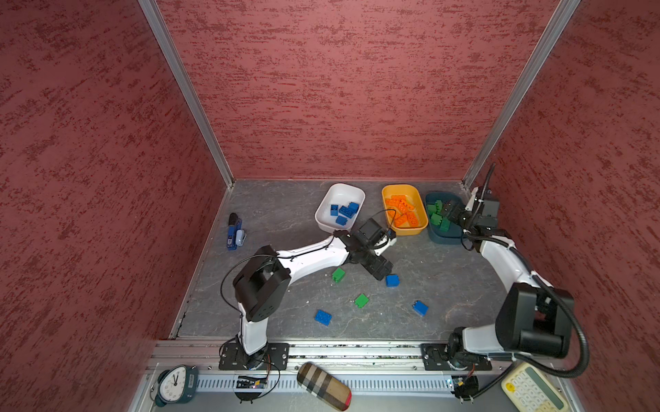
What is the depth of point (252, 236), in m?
1.03
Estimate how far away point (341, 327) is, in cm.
81.3
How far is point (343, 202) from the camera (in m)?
1.14
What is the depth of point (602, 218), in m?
0.64
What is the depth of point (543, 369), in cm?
43.1
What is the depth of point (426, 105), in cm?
96.6
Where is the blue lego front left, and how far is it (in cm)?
(323, 317), 81.3 cm
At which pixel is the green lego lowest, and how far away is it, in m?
(362, 300), 0.859 m
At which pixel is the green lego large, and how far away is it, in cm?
(338, 274), 90.4 cm
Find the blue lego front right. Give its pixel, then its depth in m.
(420, 307), 0.856 m
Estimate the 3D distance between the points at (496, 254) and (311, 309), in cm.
58.6
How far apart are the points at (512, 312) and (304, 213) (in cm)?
82.5
